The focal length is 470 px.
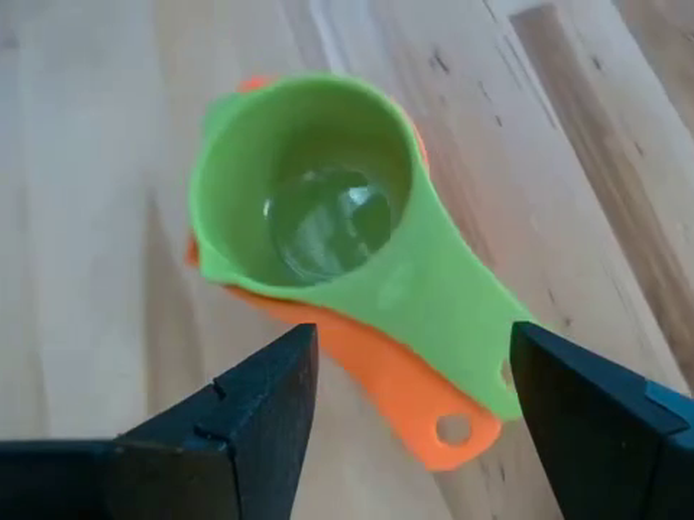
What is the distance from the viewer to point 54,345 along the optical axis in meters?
0.235

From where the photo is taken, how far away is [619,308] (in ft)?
0.569

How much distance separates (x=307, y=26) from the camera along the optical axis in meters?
0.245

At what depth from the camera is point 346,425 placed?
7.46 inches

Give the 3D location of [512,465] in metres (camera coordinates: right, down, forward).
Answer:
(0.062, 0.077, 0.170)

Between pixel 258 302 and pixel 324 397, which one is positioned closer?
pixel 258 302

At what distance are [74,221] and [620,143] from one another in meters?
0.266

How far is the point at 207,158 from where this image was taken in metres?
0.171

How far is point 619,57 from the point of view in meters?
0.198

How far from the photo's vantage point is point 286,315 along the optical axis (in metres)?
0.150

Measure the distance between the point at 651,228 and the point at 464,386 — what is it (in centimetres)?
10.8

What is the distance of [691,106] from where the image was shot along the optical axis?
0.605 feet

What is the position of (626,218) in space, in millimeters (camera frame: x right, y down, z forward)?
(112, -17, 181)

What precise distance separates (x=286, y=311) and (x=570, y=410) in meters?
0.092

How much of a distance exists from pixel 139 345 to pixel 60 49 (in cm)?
19.2

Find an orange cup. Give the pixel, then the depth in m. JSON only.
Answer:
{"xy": [396, 390], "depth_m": 0.141}

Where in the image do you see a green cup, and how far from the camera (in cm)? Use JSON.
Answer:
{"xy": [310, 202], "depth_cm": 20.7}

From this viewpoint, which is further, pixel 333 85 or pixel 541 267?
pixel 541 267
